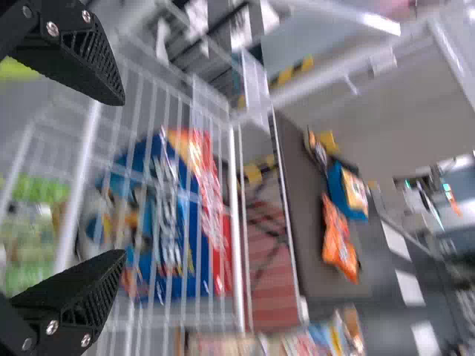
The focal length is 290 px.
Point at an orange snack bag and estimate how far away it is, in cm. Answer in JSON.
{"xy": [338, 254], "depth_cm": 113.3}
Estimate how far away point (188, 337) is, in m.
0.332
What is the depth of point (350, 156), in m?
1.810
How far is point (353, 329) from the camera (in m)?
0.307
